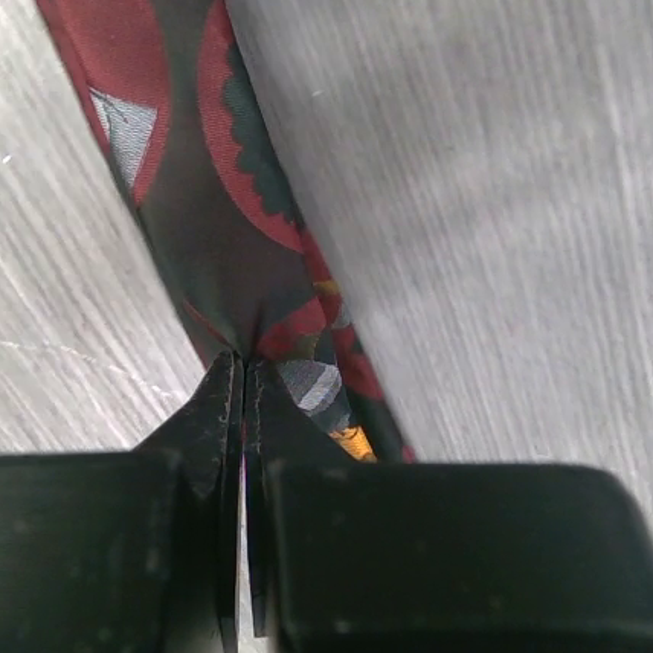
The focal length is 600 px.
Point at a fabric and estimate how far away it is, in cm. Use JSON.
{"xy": [131, 8], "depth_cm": 14.0}
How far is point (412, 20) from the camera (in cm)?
14.3
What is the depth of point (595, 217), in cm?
16.5
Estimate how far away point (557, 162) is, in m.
0.158
